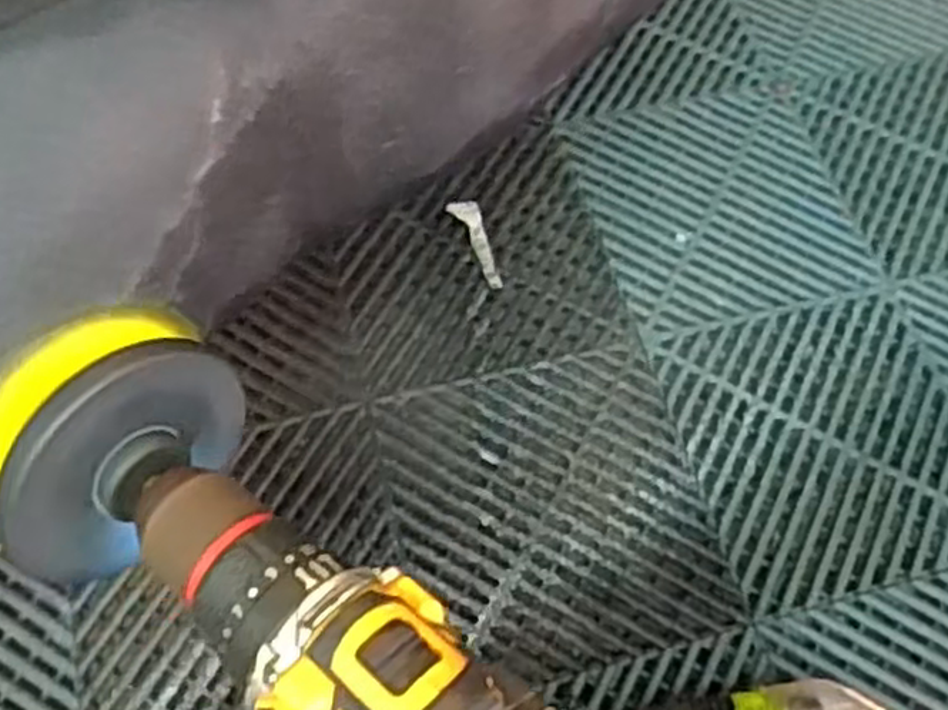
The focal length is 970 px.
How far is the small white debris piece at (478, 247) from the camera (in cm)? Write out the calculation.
Edge pixels: (451, 202), (501, 288)
Real size: about 7.5 cm
Size in the image = sqrt((501 - 451)^2 + (288 - 202)^2) = 99 px
Distance from the camera = focal length * real size / size in the image = 970 * 7.5 / 99 = 73.5 cm
